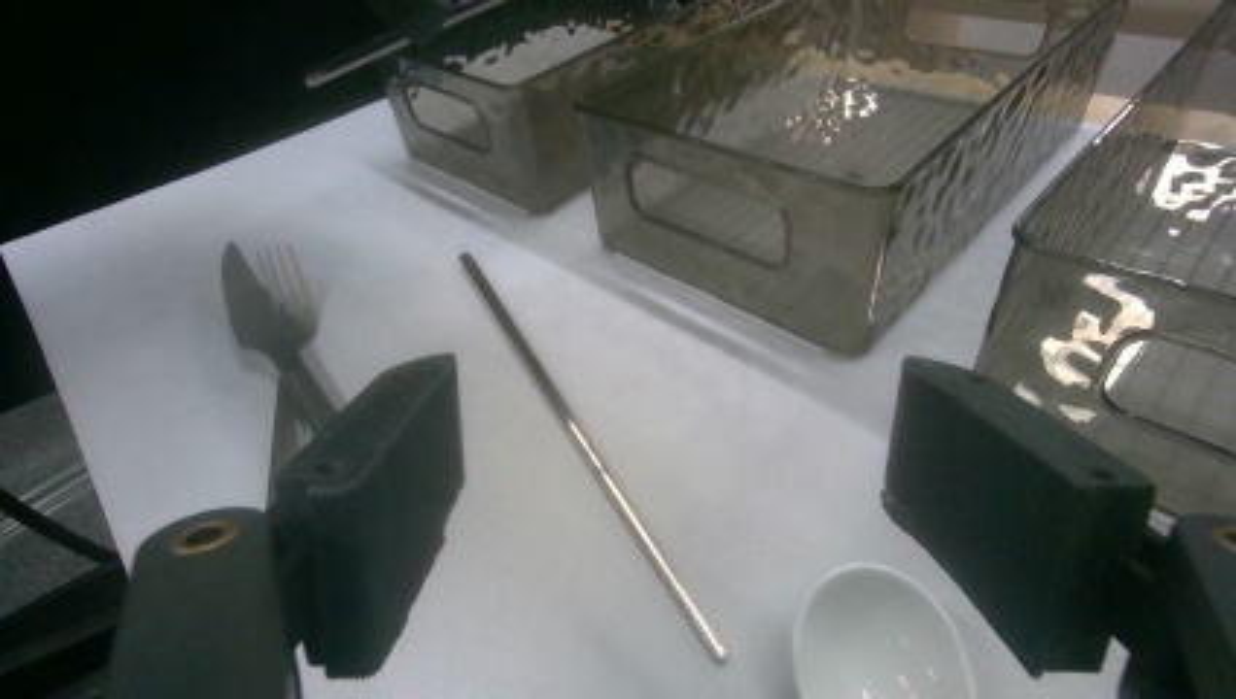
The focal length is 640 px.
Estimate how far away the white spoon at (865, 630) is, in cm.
15.8
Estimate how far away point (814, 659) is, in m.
0.159
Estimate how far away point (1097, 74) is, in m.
0.339
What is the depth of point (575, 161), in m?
0.362
